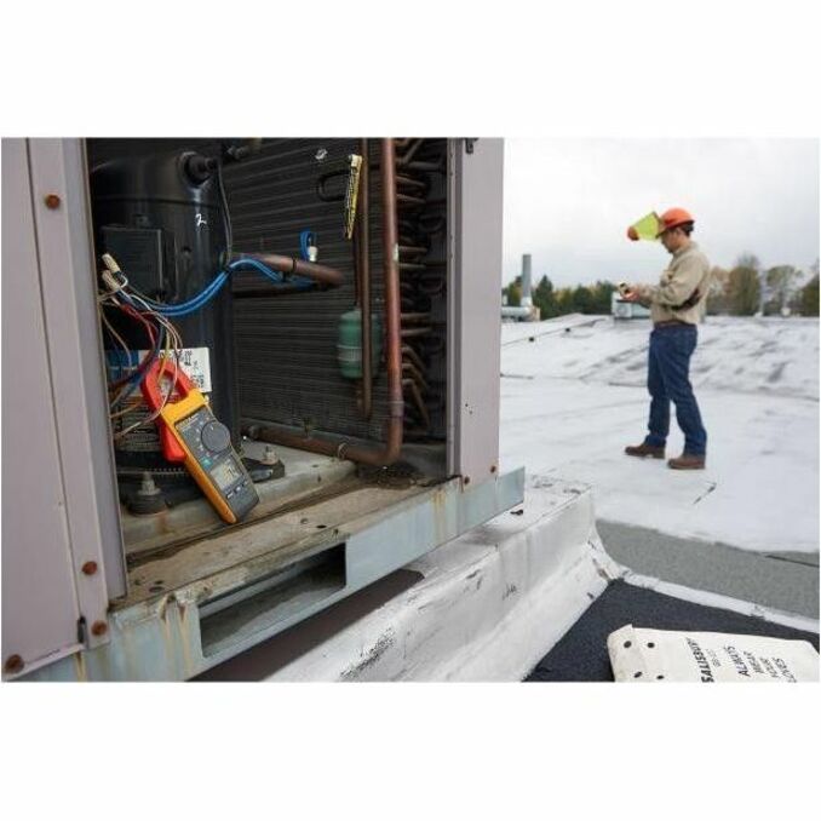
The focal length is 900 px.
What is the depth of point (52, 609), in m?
0.946
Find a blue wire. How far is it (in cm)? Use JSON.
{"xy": [220, 282], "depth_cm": 133.7}
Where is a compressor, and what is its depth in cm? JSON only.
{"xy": [174, 290], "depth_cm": 130.4}
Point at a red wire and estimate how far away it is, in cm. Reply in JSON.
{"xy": [151, 345], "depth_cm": 126.8}
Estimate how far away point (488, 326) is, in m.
1.495
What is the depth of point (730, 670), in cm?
145.8
